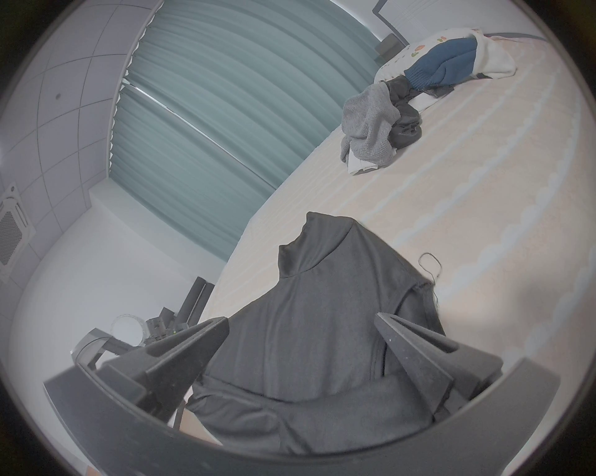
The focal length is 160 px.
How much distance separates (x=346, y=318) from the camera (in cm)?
16.2

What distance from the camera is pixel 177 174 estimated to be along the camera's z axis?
157.6 centimetres

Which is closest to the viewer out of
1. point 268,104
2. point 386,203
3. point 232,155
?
point 386,203

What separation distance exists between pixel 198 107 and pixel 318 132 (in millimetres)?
1165

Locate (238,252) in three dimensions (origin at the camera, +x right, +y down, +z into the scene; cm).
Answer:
(-38.5, 9.0, 100.7)

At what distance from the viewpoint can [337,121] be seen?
3.785 ft

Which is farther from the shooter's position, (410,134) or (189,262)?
(189,262)

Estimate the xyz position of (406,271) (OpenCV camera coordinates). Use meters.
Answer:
(0.104, 0.032, 0.134)

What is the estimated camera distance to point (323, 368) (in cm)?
14.2

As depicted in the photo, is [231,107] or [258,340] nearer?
[258,340]

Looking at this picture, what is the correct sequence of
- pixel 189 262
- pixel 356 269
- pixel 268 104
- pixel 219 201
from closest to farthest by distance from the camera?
pixel 356 269
pixel 268 104
pixel 219 201
pixel 189 262

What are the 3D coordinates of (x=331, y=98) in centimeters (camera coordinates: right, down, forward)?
(28.0, -115.0, 104.8)

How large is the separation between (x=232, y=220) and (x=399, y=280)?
209.6 cm

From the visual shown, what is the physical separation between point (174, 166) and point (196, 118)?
0.662m

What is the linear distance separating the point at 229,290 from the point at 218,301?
0.127 metres

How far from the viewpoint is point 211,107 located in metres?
1.109

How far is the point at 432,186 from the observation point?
6.37 inches

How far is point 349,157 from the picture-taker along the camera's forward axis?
0.335 meters

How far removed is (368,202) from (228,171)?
168.7cm

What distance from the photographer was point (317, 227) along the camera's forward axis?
0.326 meters

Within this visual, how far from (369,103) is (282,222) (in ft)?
1.500

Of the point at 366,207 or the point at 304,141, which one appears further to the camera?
the point at 304,141

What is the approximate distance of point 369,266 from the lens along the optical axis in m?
0.176
